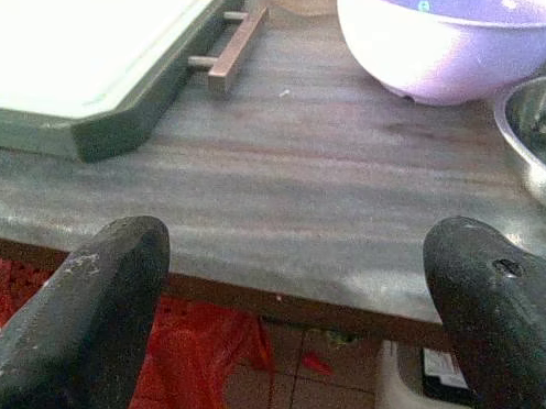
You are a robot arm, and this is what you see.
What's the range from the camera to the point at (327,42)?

34.4 centimeters.

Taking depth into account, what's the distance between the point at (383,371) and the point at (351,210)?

64.5 centimeters.

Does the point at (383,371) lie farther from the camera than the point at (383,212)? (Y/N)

Y.

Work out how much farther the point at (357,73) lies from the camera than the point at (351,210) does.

10.3 centimeters.

